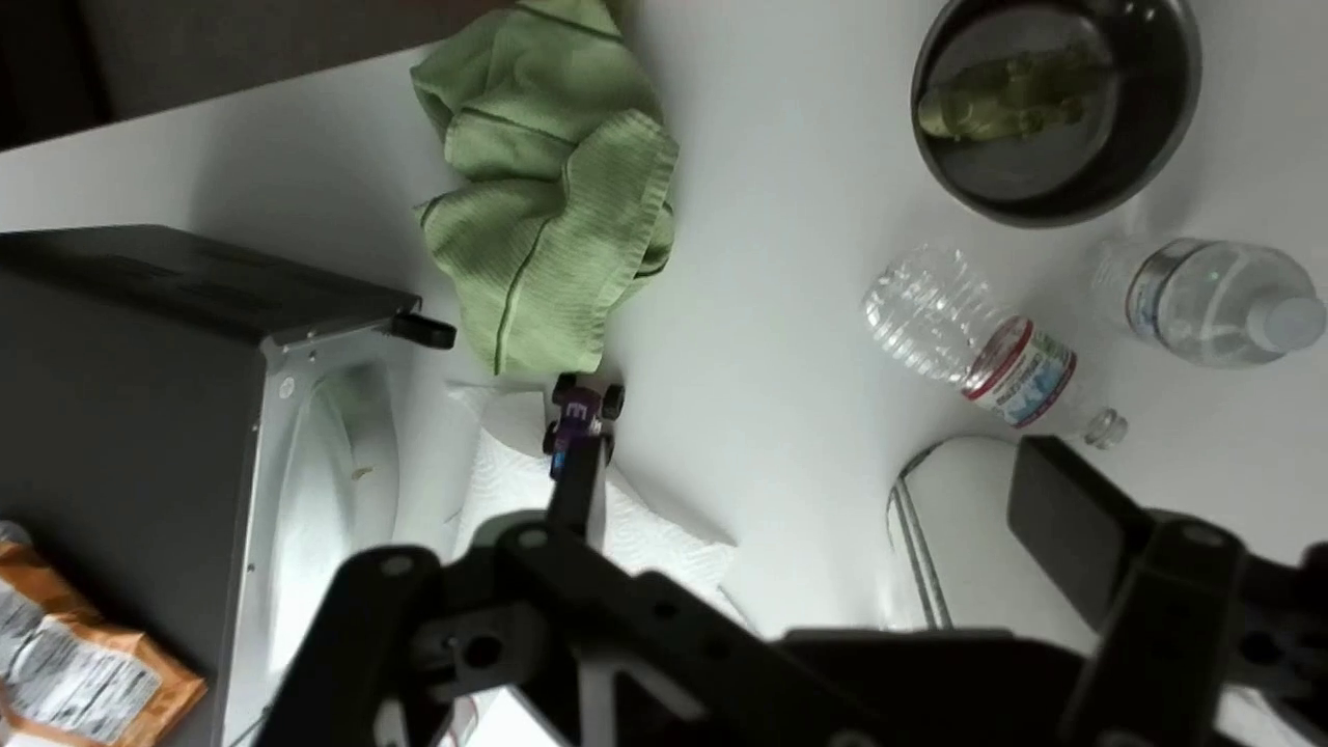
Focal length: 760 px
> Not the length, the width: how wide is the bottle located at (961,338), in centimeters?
6.6 cm
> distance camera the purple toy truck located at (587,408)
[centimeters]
Maybe 56.4 cm.
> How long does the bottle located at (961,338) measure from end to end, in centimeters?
I'd say 18.2 cm.
